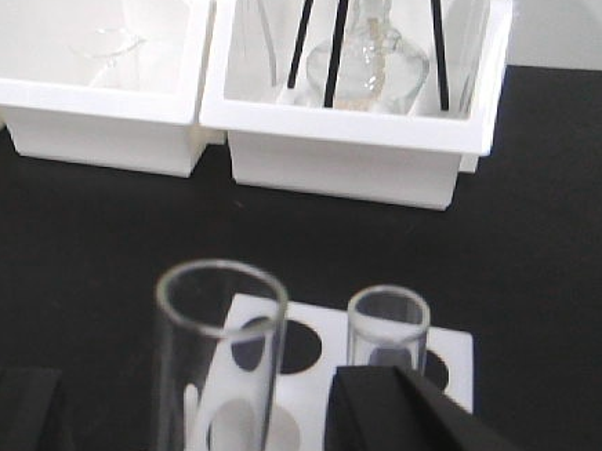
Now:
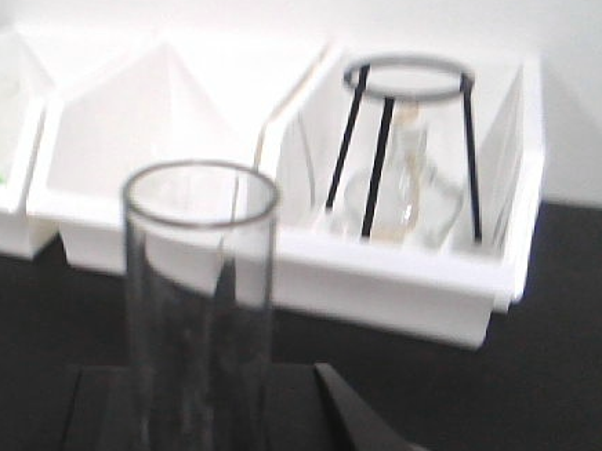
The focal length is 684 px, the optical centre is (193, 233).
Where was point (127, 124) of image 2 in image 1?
[71, 2]
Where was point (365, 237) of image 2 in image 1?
[328, 108]
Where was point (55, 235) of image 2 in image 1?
[0, 124]
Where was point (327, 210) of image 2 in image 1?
[290, 86]
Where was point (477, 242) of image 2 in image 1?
[443, 107]
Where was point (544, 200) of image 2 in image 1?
[512, 63]
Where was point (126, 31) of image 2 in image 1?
out of view
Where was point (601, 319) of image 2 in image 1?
[568, 178]
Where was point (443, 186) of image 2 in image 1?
[409, 50]
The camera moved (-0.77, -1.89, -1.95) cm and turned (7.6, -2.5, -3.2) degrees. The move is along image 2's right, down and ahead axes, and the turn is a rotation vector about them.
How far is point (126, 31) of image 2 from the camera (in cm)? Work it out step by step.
Match in image 1: out of view, so can't triangulate
Depth by eye: about 63.8 cm
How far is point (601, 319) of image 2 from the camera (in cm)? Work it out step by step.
Match in image 1: (568, 178)
Lens distortion: small
Without the rotation = (568, 178) rotated by (-7.6, 2.5, 3.2) degrees = (608, 291)
Parallax in y = 291 - 319 = -28 px
Pixels from centre = 291 - 233 = 58 px
Depth = (focal length * move down - pixels from centre * move ahead) / parallax = (684 * (-1.89) - 58 * (-1.95)) / (-28) = (-1292.76 - (-113.1)) / (-28) = -1179.66 / (-28) = 42.1 cm
